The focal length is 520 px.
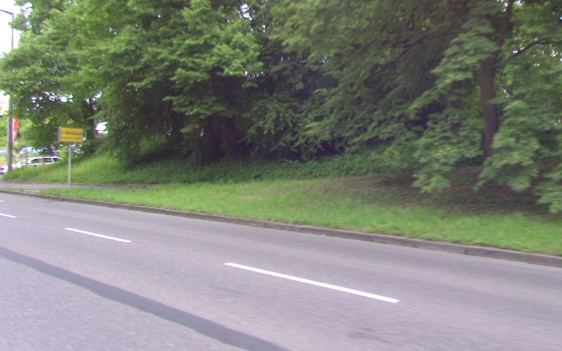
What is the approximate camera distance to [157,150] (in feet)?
109

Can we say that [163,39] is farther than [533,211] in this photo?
Yes

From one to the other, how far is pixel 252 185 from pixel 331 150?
636 centimetres

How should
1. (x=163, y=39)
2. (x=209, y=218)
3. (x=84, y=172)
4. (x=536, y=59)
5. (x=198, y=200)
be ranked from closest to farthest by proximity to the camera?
(x=536, y=59), (x=209, y=218), (x=198, y=200), (x=163, y=39), (x=84, y=172)

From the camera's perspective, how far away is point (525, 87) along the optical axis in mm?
10309

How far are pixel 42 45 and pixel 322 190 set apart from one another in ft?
77.3

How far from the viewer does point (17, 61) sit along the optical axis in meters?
31.6

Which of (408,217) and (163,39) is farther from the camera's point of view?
(163,39)

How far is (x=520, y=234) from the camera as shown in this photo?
26.6ft

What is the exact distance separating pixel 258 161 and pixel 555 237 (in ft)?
60.4

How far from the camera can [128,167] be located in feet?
101

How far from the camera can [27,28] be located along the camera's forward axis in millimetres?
35409

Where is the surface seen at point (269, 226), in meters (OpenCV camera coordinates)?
(-0.22, 1.11, 11.69)

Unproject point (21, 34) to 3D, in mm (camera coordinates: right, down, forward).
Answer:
(-15078, -8086, 32217)

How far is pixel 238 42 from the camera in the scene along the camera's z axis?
2028 cm

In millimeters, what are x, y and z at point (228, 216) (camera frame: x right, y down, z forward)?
(-1252, 976, 13132)

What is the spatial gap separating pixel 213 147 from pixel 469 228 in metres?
19.8

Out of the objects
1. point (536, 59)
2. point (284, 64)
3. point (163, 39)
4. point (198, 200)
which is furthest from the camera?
point (163, 39)

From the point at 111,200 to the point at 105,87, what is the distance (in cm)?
727

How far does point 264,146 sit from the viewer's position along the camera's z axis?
2284 cm

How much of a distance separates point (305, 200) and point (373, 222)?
4330 millimetres

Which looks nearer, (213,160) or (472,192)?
(472,192)

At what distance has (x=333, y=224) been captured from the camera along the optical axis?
10537 mm
